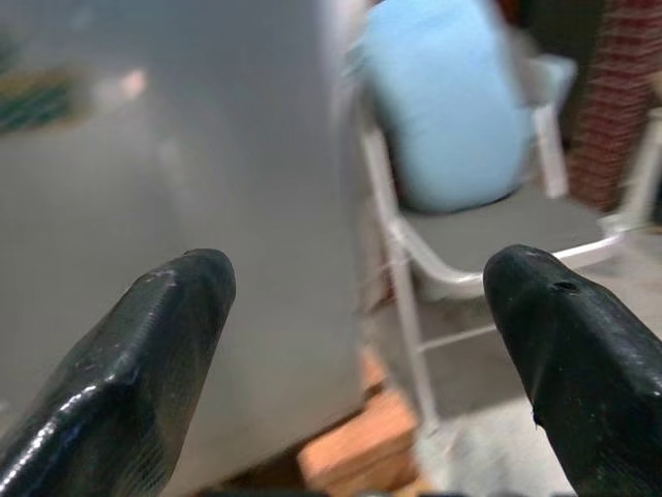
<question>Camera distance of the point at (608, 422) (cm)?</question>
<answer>6.1 centimeters.</answer>
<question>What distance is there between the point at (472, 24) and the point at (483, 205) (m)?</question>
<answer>0.363 meters.</answer>
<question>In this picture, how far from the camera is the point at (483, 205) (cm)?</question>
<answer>90.0 centimeters.</answer>
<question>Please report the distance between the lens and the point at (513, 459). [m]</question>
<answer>0.849 meters.</answer>
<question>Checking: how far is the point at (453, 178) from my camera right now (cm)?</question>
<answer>84.7 centimeters.</answer>
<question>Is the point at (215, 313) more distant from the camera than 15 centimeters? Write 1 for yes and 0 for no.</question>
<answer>0</answer>
